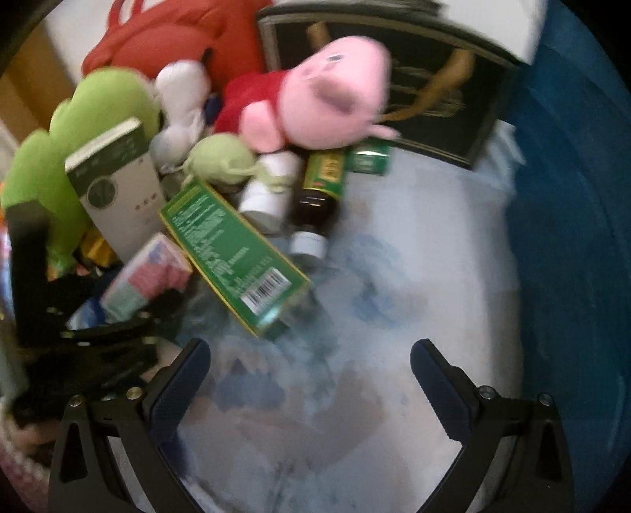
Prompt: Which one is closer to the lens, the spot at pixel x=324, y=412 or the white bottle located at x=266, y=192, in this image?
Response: The spot at pixel x=324, y=412.

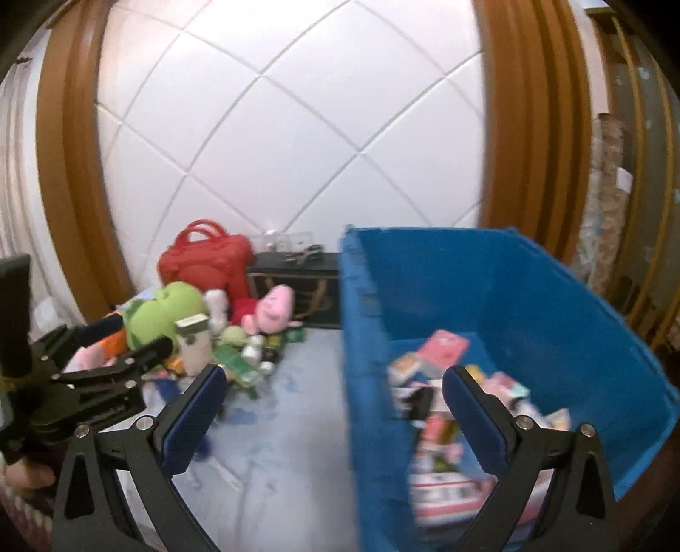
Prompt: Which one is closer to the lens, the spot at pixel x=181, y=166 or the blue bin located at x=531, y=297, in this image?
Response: The blue bin located at x=531, y=297.

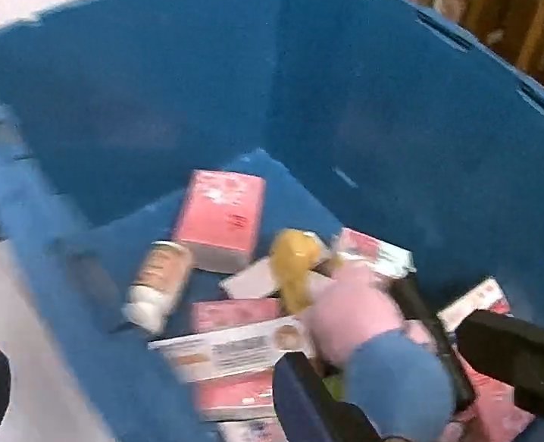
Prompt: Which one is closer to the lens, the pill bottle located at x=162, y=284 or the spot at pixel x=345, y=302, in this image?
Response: The spot at pixel x=345, y=302.

